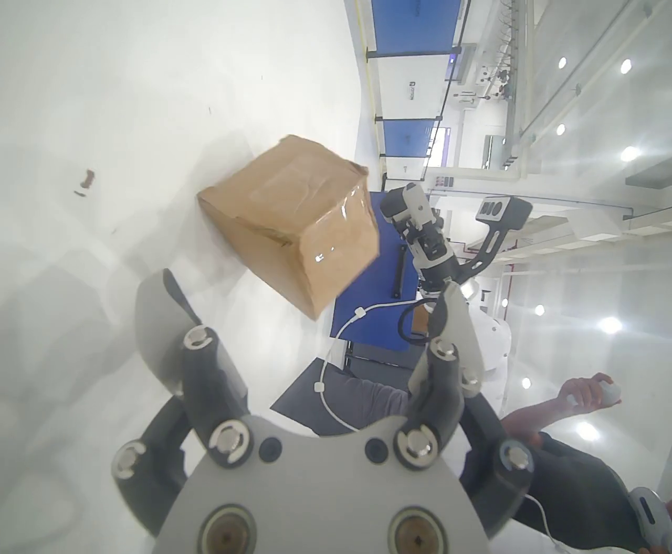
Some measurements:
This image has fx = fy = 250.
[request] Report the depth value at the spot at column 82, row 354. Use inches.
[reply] 4.1 inches.
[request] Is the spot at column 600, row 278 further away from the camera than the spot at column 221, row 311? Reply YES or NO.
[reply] YES.
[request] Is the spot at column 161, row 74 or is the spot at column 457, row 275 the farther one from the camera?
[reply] The spot at column 457, row 275.
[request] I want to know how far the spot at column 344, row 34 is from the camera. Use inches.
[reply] 15.3 inches.
